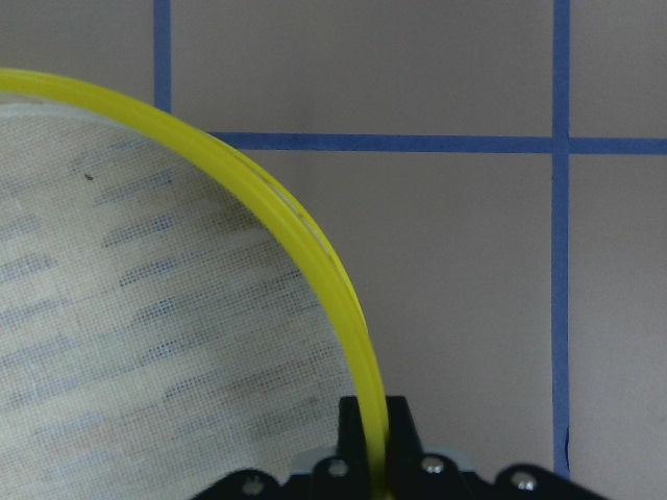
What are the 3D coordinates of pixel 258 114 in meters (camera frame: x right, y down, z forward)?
(-0.048, -0.078, 0.284)

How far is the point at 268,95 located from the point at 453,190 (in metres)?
0.123

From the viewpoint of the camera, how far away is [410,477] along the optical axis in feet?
0.361

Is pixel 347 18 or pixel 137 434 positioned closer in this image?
pixel 137 434

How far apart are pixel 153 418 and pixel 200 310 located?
4.0 cm

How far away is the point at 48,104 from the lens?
146mm

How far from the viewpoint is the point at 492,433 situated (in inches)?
11.31

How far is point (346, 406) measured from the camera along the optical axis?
0.486ft

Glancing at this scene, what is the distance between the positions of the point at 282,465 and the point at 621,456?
0.232 m

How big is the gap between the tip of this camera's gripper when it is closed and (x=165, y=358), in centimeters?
7.4

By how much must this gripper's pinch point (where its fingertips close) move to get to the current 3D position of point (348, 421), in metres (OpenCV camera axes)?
(-0.008, -0.010, -0.020)

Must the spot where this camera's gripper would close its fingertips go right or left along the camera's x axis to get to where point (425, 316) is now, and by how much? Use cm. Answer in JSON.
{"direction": "right", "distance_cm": 4.0}

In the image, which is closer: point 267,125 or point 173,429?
point 173,429

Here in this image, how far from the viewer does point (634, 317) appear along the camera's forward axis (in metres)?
0.289

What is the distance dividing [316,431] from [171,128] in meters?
0.107

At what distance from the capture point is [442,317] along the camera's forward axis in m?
0.286

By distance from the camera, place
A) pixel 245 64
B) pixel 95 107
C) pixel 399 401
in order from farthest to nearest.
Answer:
1. pixel 245 64
2. pixel 399 401
3. pixel 95 107

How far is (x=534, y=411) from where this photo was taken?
0.945 feet

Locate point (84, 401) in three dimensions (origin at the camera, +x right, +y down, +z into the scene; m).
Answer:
(-0.086, 0.052, 0.162)

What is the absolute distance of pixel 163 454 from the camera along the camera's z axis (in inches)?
6.51

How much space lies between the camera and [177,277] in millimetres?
163

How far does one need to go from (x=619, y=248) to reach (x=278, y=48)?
9.29 inches

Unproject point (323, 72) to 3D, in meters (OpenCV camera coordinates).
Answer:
(-0.010, -0.103, 0.285)

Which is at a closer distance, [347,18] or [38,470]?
[38,470]

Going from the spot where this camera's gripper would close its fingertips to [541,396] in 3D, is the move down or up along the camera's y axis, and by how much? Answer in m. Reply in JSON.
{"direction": "down", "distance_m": 0.030}

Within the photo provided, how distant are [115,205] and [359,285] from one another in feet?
0.514

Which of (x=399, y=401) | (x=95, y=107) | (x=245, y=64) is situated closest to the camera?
(x=95, y=107)
